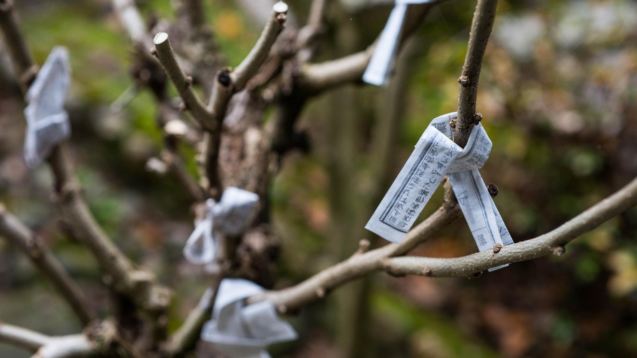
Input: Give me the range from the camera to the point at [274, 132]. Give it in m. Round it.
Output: Somewhere near 0.52 meters.
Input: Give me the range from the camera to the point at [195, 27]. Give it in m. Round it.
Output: Somewhere near 0.52 meters.
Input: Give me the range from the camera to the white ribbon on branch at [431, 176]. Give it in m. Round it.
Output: Somewhere near 0.26 meters.
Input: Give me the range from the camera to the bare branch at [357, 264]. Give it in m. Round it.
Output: Somewhere near 0.34 meters.
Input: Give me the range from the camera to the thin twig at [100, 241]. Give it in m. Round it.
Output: Somewhere near 0.46 meters.
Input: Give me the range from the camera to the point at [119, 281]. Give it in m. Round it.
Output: Somewhere near 0.47 meters.
